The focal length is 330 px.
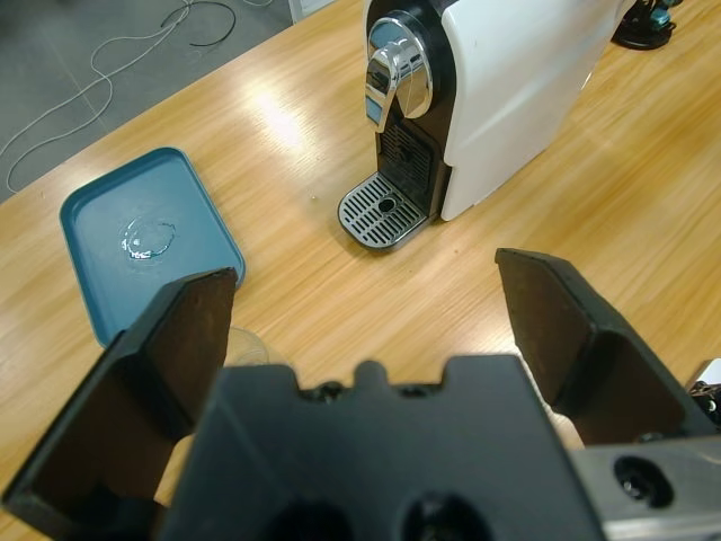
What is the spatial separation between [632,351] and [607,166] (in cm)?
43.3

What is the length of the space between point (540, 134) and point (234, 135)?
0.376m

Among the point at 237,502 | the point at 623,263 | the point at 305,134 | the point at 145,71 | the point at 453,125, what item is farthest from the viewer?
the point at 145,71

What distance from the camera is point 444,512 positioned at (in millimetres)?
41

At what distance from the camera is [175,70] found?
1.604 meters

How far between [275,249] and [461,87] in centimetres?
25.2

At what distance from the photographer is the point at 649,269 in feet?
1.146

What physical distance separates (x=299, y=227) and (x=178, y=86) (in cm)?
168.0

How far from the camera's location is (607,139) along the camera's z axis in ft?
1.348

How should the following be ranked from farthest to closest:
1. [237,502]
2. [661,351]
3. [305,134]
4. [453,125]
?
[305,134] → [661,351] → [453,125] → [237,502]

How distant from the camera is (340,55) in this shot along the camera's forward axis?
1.604 ft

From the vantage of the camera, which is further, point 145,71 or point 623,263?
point 145,71

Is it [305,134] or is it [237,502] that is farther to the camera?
[305,134]

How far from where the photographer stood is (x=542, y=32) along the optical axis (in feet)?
0.735

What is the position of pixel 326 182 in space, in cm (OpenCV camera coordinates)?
(-5.2, -13.6, 41.3)

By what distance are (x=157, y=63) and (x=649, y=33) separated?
2.017 metres

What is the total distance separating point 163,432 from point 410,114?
0.842ft

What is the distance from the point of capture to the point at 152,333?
7.6 cm

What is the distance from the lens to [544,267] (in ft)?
0.301

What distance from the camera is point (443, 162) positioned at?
28.7 centimetres

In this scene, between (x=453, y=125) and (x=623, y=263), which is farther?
(x=623, y=263)

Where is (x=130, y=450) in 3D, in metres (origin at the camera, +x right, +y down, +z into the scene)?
(-0.051, 0.034, 0.072)

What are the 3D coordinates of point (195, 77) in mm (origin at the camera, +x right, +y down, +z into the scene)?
(-817, -1018, 1573)
